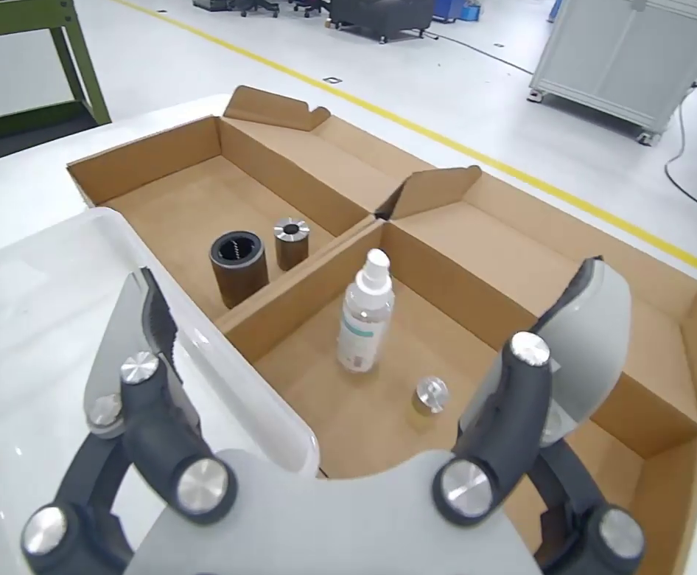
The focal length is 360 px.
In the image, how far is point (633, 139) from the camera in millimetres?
2117

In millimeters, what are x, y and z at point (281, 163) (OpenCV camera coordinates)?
(-94, -164, 449)

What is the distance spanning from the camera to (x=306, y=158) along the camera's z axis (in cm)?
46.7

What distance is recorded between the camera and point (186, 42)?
8.651 feet

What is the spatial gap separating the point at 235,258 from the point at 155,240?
0.14m

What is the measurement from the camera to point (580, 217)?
1542mm

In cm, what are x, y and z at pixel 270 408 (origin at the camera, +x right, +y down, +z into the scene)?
(-5.0, 7.3, 22.4)

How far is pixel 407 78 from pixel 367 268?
2.76m

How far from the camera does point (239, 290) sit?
0.34m

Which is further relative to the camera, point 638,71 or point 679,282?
point 638,71

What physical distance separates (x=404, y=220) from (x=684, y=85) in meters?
2.45

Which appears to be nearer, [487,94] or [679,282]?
[679,282]

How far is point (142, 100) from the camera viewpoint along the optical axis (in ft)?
6.32

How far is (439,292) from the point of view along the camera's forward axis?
37.6 cm

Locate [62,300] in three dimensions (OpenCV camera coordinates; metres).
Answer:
(-0.280, 0.013, 0.337)

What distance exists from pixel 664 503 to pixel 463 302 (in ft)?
0.69

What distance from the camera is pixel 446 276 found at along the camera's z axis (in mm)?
359

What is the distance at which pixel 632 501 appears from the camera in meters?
0.28

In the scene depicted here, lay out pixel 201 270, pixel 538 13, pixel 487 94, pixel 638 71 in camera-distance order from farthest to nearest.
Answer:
pixel 538 13, pixel 487 94, pixel 638 71, pixel 201 270

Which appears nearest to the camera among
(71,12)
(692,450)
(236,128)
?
(692,450)

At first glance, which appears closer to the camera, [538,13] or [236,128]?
[236,128]

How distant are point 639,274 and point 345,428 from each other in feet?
1.35

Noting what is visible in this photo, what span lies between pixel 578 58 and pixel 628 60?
0.29 m
